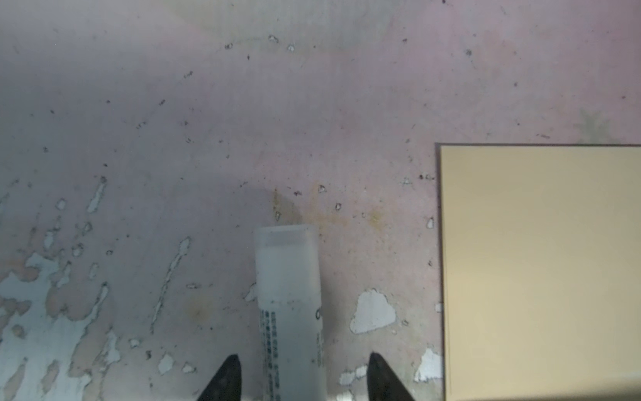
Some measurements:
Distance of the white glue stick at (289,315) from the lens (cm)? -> ~9.2 cm
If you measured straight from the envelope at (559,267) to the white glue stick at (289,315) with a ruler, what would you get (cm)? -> ~12.6 cm
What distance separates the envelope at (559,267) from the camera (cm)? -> ~12.7 cm
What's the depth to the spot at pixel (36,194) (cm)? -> ~10.9 cm
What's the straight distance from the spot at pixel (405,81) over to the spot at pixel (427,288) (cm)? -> ~9.1 cm
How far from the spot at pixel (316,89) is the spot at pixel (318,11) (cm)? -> ~3.6 cm
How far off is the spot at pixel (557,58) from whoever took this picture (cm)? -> ~13.8 cm
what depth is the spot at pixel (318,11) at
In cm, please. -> ~12.9 cm
